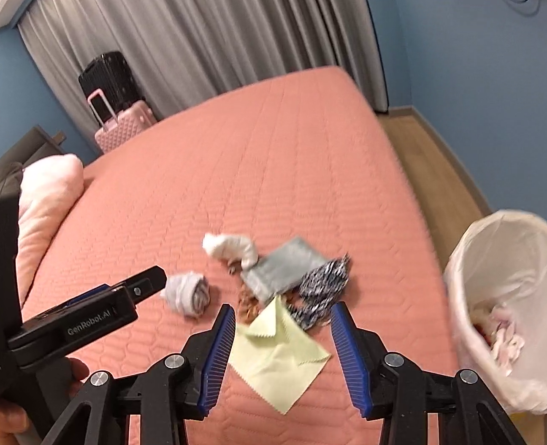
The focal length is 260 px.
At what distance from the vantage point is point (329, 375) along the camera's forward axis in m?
0.221

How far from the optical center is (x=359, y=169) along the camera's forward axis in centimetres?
42.3

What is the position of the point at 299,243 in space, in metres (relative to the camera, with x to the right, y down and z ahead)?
(0.033, 0.027, 0.337)

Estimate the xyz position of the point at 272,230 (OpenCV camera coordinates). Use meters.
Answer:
(-0.002, 0.011, 0.387)

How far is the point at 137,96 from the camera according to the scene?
154.6cm

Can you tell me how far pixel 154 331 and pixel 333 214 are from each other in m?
0.309

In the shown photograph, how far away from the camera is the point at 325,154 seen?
487mm

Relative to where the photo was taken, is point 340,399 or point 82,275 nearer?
point 340,399

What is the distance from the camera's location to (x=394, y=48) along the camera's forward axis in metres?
1.187

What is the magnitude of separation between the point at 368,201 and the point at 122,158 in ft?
3.834

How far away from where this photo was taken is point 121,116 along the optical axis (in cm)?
145.6

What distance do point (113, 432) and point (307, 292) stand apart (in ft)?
0.755

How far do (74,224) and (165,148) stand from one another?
468mm

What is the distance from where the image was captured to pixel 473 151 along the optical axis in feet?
2.639

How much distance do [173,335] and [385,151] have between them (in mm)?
467

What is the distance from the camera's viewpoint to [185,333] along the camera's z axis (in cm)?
31.0

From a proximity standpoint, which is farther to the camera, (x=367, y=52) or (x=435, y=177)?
(x=367, y=52)

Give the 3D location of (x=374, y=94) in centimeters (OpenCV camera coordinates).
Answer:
(63.5, -84.4, 146.1)

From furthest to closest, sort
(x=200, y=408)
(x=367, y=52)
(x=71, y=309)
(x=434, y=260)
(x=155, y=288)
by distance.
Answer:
1. (x=367, y=52)
2. (x=434, y=260)
3. (x=155, y=288)
4. (x=71, y=309)
5. (x=200, y=408)

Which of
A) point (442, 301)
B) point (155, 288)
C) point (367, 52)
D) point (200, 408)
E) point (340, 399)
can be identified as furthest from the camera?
point (367, 52)

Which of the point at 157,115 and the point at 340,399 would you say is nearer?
the point at 340,399

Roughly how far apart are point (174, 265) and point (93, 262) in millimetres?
304

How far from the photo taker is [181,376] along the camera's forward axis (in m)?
0.068
